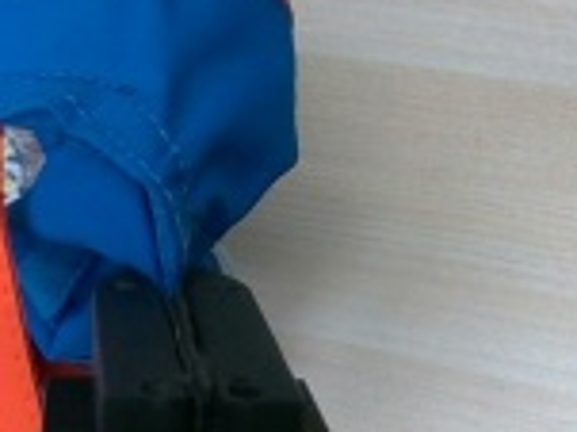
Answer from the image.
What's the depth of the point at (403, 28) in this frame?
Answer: Around 244 mm
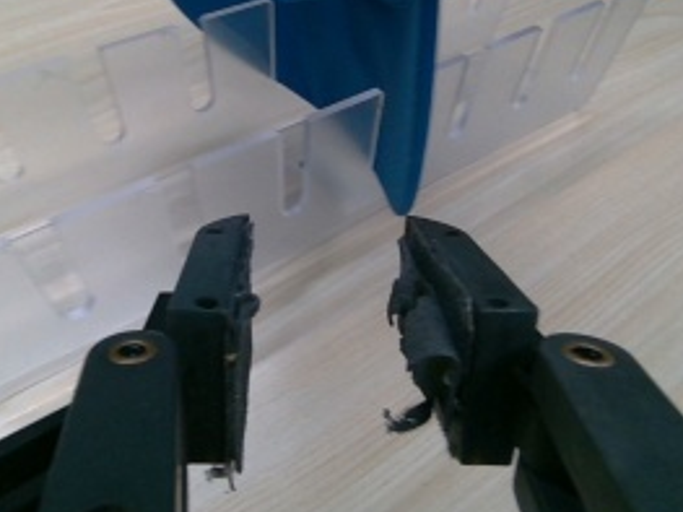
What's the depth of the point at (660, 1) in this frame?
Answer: Around 385 mm
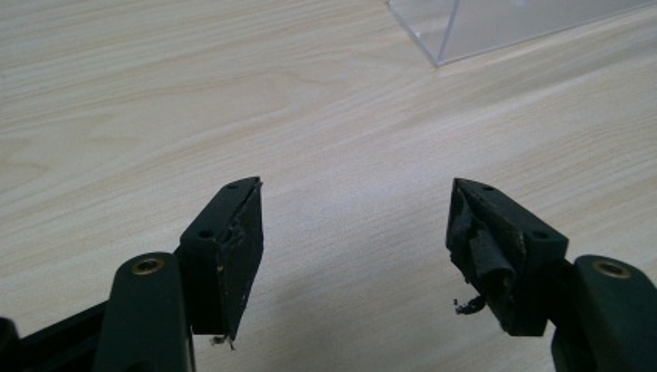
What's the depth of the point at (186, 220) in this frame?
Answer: Around 139 mm
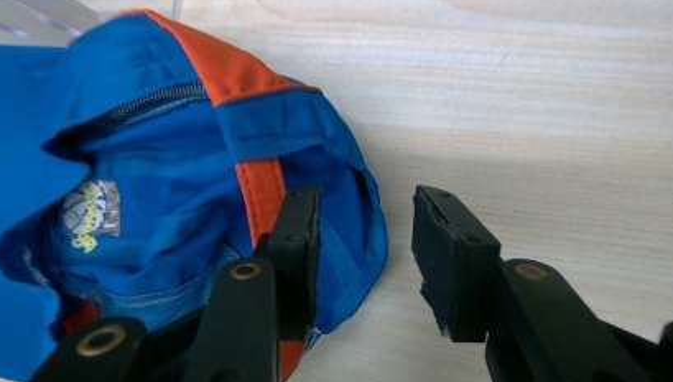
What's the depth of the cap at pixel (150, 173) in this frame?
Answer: Around 173 mm
